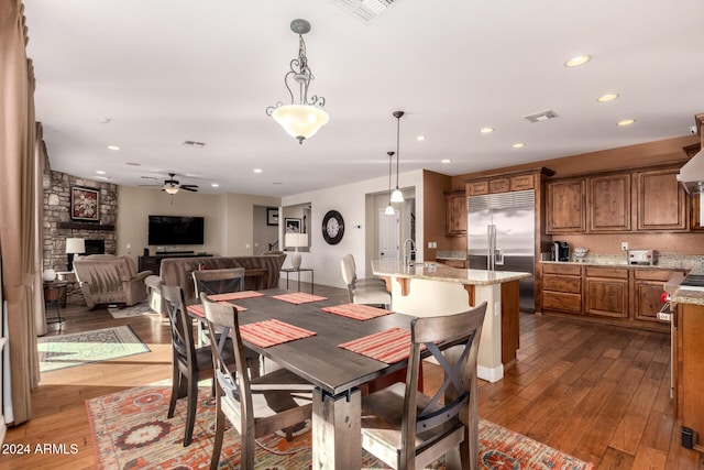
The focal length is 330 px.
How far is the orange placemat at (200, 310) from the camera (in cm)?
210.9
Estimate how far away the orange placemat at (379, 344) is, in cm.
146.5
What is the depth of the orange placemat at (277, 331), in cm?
165.6
